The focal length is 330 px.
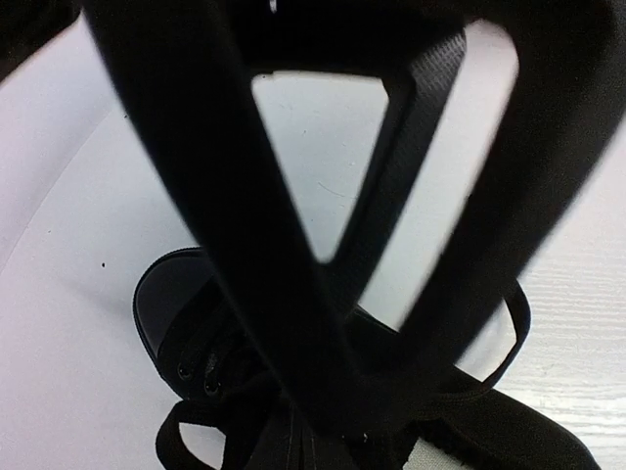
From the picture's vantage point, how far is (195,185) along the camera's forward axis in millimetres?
40

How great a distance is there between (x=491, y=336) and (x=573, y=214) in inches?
3.78

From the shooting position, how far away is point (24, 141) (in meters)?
0.396

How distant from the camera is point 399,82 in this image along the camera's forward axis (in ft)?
0.252

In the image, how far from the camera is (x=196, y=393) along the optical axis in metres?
0.129

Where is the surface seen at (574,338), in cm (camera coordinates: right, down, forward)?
(13.6, 5.5, 12.3)

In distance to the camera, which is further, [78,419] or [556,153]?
[78,419]

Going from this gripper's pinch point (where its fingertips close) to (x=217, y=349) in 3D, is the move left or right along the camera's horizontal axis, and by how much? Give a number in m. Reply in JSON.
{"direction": "left", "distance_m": 0.037}

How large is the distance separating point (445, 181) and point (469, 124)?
0.062 meters

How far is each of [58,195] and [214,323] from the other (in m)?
0.408

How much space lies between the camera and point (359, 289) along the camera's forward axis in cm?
8.7

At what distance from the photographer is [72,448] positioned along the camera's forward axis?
166 millimetres

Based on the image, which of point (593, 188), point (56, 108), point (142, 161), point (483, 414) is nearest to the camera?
point (483, 414)

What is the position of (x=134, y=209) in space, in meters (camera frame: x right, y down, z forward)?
(-0.163, -0.019, 0.292)

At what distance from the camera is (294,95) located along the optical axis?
1.022 feet

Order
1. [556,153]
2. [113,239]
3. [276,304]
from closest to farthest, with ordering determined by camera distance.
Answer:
[556,153] < [276,304] < [113,239]

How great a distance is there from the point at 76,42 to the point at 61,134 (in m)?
0.176

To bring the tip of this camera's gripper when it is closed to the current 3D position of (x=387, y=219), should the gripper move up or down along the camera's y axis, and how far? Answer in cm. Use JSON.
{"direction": "up", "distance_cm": 5.4}

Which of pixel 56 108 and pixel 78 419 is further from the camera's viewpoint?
pixel 56 108

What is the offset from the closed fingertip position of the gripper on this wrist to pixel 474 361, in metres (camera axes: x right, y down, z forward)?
(0.082, 0.012, 0.044)

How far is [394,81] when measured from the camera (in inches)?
3.04

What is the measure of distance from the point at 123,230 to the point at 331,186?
19.5 centimetres

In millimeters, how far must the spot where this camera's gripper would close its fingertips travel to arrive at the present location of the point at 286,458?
35

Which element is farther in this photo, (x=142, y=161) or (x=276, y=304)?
(x=142, y=161)

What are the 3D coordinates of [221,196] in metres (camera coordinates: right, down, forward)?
(-0.010, -0.004, 0.041)

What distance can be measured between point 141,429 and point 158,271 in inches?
4.10

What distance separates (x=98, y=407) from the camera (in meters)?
0.181
